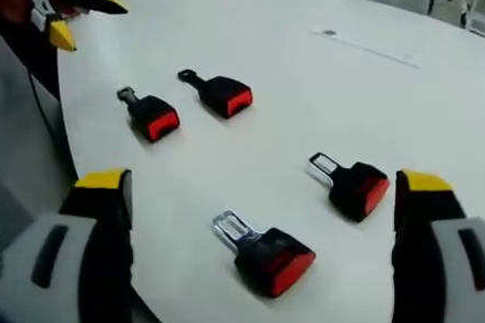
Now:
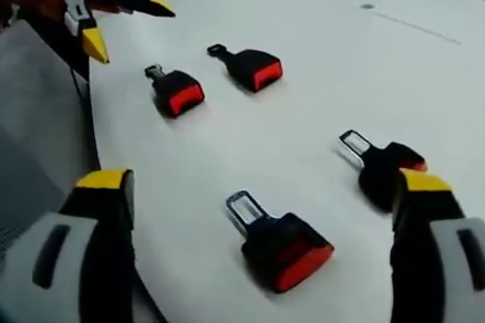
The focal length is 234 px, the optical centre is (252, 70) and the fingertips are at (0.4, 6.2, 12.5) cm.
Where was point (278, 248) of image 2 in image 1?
[267, 259]
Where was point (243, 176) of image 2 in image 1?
[223, 198]
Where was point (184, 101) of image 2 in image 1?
[161, 127]
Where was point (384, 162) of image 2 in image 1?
[351, 179]
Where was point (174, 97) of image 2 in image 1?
[152, 123]
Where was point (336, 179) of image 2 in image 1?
[309, 197]
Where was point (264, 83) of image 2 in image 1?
[235, 110]
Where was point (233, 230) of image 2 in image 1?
[222, 247]
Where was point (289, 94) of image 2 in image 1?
[259, 119]
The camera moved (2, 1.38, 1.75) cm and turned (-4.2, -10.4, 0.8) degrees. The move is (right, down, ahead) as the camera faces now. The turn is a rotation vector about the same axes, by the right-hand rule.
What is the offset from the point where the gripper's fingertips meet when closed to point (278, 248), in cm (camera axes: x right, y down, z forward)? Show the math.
Match in image 1: (267, 259)
Lens distortion: large, but it has little effect on this depth
Corrected for the turn = (267, 259) rotated by (4.2, 10.4, -0.8) degrees = (311, 237)
Parallax in x = 311 - 278 = 33 px
Pixels from centre = 311 - 252 = 59 px
Depth = (focal length × move right - pixels from centre × move ahead) / parallax = (234 × 2 - 59 × 1.75) / 33 = (468 - 103.25) / 33 = 364.75 / 33 = 11.1 cm
Right of the camera ≈ 1.6 cm
Down from the camera ≈ 10.8 cm
From the fingertips = (right, down, depth) - fingertips = (1.6, 10.8, 11.1) - (0.4, 6.2, 12.5) = (1.2, 4.6, -1.4) cm
Between the fingers? no
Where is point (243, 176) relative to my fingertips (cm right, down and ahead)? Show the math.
Match in image 1: (223, 198)
Lens distortion: too large to triangulate
Depth by eye ≈ 19.4 cm
Right of the camera ≈ -0.9 cm
Down from the camera ≈ 9.4 cm
From the fingertips = (right, down, depth) - fingertips = (-0.9, 9.4, 19.4) - (0.4, 6.2, 12.5) = (-1.3, 3.2, 6.9) cm
Between the fingers? no
